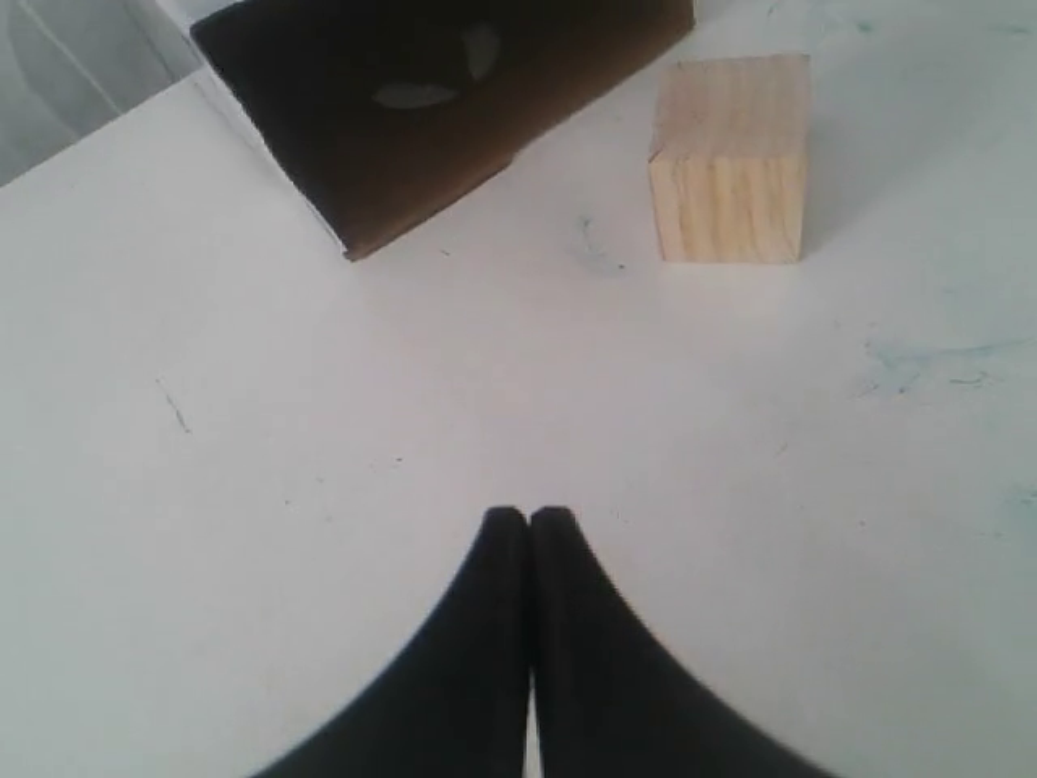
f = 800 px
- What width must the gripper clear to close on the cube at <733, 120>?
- 5.9 cm.
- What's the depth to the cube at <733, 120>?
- 32.4 cm.
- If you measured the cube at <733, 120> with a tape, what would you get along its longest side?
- 8.6 cm.
